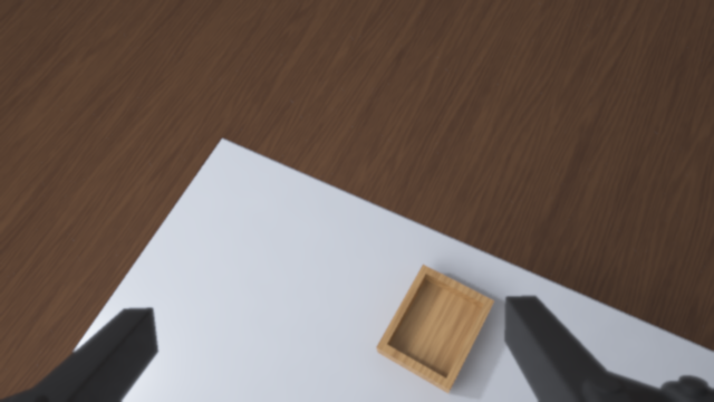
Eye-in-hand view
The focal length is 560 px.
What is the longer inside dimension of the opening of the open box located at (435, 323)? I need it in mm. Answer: 70
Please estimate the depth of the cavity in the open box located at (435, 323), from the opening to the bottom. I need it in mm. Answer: 17
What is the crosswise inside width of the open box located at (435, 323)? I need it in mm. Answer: 55
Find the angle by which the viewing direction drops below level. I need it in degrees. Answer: 64
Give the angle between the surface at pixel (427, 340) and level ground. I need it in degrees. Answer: 0
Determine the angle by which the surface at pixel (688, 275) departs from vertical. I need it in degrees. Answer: 90
